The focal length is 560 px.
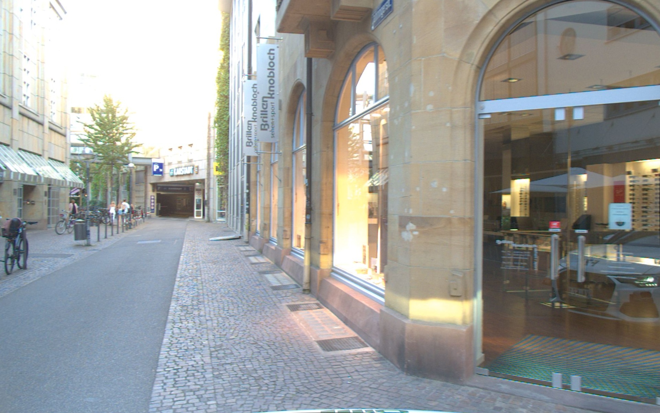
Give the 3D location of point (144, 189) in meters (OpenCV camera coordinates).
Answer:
(-19.58, -1.37, 57.04)

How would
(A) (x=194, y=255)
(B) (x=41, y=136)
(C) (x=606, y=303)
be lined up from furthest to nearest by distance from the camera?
(B) (x=41, y=136) > (A) (x=194, y=255) > (C) (x=606, y=303)

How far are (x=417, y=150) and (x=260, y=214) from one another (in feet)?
51.2

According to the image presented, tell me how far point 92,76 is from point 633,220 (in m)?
52.5

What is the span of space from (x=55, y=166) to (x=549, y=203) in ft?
86.9

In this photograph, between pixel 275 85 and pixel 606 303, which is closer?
pixel 606 303

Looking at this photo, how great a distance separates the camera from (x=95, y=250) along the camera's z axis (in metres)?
19.7

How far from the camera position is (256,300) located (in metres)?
8.57

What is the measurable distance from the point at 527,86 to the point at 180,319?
574 cm

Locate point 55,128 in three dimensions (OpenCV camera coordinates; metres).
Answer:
(-16.50, -4.22, 32.75)

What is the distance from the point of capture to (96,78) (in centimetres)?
5001

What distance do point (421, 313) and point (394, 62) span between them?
228 cm

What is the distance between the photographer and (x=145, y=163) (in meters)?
51.8

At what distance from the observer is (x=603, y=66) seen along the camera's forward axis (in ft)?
22.6

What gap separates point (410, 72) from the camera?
5025mm

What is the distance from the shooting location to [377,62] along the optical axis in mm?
6562

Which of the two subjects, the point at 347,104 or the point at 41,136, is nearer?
the point at 347,104

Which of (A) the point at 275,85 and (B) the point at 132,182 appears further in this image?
(B) the point at 132,182

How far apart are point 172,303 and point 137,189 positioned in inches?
2129

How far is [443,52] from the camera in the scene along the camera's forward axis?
187 inches

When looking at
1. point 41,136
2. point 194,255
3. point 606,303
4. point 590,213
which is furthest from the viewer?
point 41,136

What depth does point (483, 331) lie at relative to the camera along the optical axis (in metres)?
4.84

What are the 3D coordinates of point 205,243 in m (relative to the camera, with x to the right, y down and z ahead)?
(-4.93, 1.44, 21.05)
